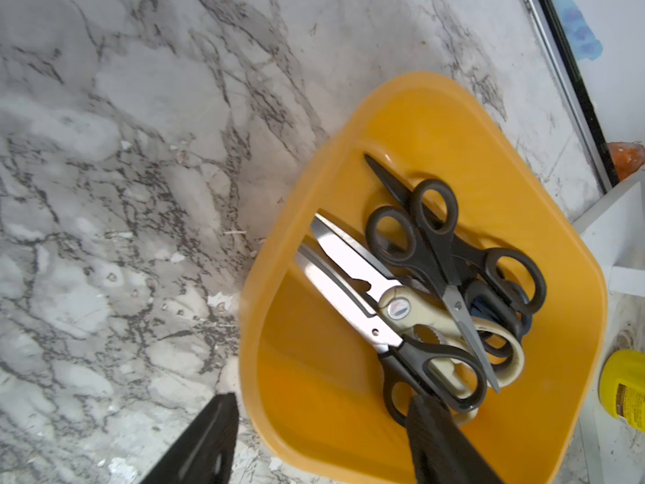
Which direction, left or right, would the cream-handled kitchen shears at pixel (397,309) travel in this view if relocated farther from the gripper on the same side? -> right
Which side of the image, right or left, is nearer to the scissors at pixel (437,262)? -> right
In a left-right flipped copy of this image, is the gripper to the right or left of the cream-handled kitchen shears at pixel (397,309)? -> right
